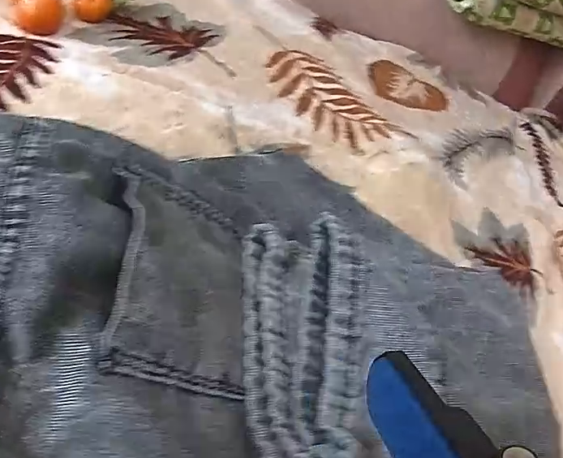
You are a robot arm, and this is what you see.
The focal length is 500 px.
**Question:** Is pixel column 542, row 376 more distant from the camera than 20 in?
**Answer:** No

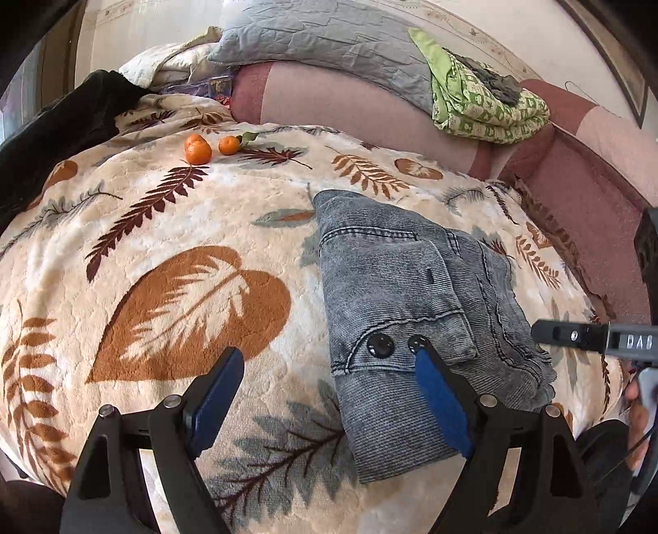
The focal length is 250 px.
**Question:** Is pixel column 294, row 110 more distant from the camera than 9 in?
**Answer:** Yes

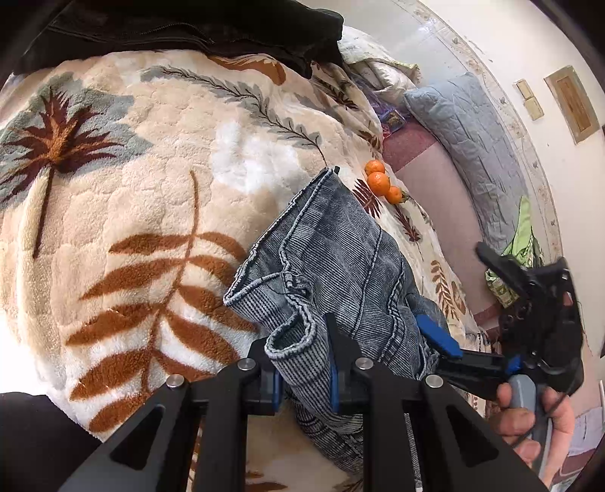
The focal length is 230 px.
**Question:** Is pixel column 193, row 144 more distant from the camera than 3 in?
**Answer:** Yes

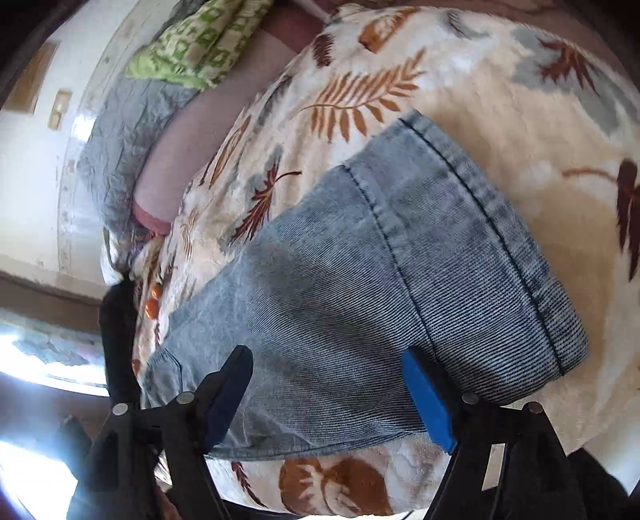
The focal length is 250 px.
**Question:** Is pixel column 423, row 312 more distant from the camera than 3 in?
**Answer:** Yes

